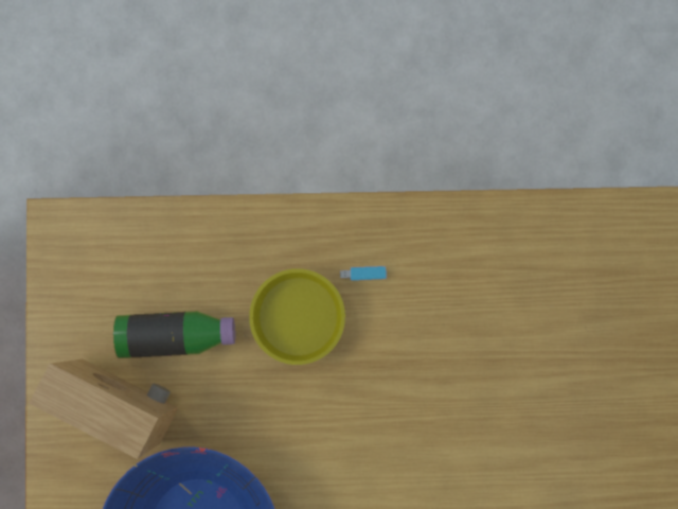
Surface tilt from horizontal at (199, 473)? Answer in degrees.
50

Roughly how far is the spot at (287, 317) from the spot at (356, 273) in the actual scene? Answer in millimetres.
93

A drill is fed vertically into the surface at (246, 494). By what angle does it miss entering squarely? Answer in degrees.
53

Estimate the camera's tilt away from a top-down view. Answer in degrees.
4

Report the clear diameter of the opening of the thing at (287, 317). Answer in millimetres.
98

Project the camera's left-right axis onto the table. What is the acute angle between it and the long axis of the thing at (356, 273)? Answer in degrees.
2

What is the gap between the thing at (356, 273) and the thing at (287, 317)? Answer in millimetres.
16

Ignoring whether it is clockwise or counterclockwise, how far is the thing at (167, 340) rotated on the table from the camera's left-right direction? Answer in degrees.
3

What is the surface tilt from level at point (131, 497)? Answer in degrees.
56

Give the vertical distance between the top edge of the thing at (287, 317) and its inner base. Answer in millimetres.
25

